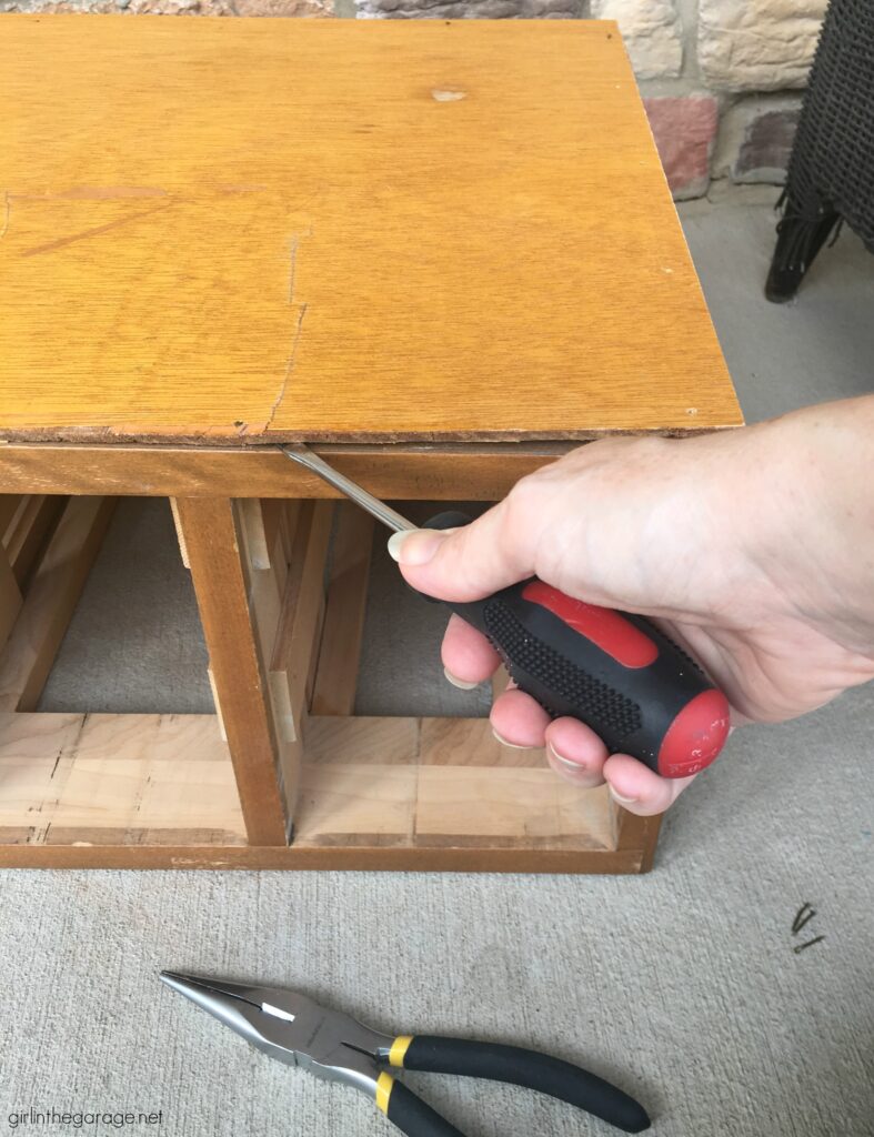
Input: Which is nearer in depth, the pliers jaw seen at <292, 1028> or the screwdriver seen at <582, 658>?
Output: the screwdriver
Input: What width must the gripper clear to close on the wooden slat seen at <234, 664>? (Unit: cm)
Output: 2 centimetres
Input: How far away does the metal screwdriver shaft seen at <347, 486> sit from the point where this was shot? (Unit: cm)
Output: 60 centimetres
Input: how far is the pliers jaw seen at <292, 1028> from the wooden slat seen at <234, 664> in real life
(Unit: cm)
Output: 16 centimetres
